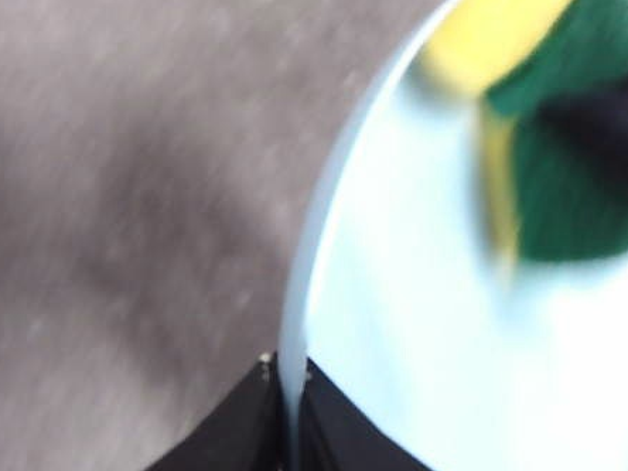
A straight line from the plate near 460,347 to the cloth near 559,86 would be 7.6 cm long.
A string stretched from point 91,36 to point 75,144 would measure 5.4 cm.
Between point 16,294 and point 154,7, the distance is 14.8 cm.
